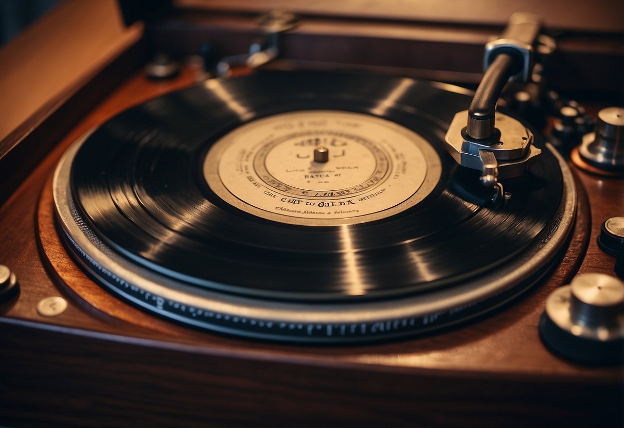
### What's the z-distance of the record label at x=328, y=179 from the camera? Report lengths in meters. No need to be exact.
approximately 0.49 meters

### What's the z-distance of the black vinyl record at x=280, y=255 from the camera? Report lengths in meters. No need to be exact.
approximately 0.41 meters

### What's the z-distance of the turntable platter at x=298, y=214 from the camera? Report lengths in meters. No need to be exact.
approximately 0.45 meters

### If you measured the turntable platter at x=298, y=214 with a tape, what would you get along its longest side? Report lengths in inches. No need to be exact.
approximately 10 inches

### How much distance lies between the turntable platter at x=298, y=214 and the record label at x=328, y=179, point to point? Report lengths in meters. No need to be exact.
approximately 0.04 meters

